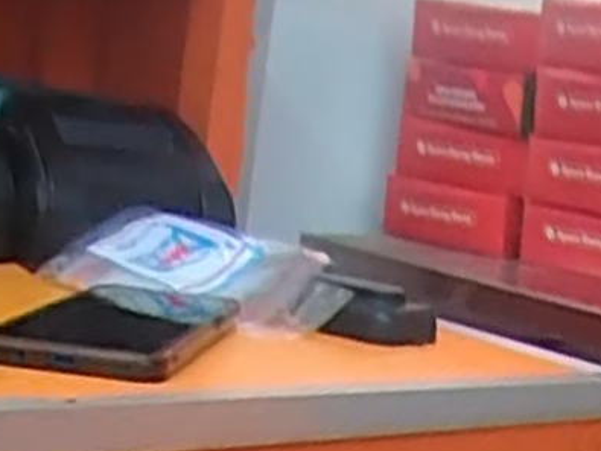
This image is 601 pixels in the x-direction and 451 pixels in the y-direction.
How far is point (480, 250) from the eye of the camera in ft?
4.113

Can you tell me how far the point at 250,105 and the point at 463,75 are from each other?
1.353 ft

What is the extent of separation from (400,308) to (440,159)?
0.710m

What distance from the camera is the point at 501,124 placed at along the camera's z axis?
131.9 centimetres

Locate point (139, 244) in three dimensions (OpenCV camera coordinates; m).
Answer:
(-0.092, 0.011, 0.688)

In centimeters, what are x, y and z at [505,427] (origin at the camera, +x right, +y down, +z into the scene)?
(9.4, 9.3, 52.9)

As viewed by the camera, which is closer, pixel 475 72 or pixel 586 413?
pixel 586 413

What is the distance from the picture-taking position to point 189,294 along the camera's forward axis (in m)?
0.657

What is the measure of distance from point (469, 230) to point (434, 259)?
1.99 inches

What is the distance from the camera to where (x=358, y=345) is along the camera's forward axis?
601 millimetres

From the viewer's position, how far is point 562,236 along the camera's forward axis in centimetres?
114.6

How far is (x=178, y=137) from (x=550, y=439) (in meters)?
0.354

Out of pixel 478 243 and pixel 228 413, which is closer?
pixel 228 413

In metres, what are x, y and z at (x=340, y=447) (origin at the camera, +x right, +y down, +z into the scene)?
(0.016, 0.090, 0.474)

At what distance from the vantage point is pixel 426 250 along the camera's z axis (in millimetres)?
1271

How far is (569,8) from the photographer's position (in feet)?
3.712

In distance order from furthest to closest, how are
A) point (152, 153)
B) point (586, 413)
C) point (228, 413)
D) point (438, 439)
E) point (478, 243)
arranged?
point (478, 243) → point (152, 153) → point (586, 413) → point (438, 439) → point (228, 413)

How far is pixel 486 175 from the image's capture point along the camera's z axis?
1.273 meters

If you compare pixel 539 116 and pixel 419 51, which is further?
pixel 419 51

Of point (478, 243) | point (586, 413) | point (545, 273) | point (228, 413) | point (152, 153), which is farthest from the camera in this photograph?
point (478, 243)

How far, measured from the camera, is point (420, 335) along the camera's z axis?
2.065 feet

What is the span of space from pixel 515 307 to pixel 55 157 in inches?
19.41

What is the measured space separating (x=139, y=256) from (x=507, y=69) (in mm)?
792
